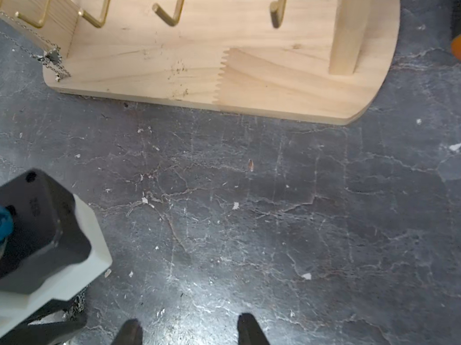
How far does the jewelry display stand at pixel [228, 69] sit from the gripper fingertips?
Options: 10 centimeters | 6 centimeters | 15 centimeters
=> 15 centimeters
